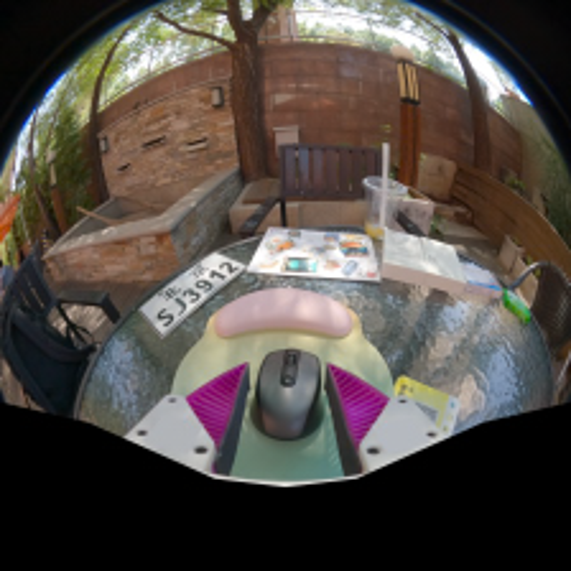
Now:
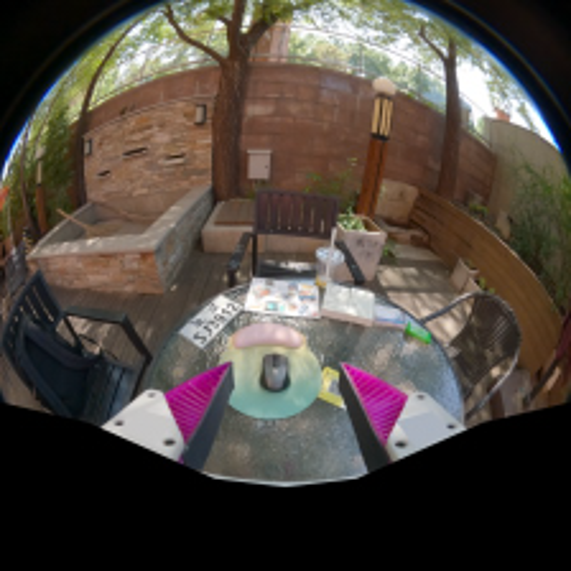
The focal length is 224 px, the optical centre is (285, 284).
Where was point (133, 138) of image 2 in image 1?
[150, 129]
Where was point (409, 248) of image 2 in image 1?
[454, 225]
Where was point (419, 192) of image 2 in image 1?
[457, 166]
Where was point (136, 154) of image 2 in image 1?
[155, 144]
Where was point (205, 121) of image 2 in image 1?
[223, 103]
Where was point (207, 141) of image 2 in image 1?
[229, 123]
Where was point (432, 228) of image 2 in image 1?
[474, 203]
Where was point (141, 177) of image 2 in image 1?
[163, 166]
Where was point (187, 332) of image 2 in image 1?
[150, 309]
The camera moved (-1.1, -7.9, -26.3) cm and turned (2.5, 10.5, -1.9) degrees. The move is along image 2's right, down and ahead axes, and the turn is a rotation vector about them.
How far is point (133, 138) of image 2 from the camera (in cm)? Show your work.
In image 1: (150, 129)
Lens distortion: too large to triangulate
Depth by eye: about 215.9 cm
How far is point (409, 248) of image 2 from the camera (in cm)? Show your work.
In image 1: (454, 225)
Lens distortion: too large to triangulate
Depth by eye: about 284.3 cm
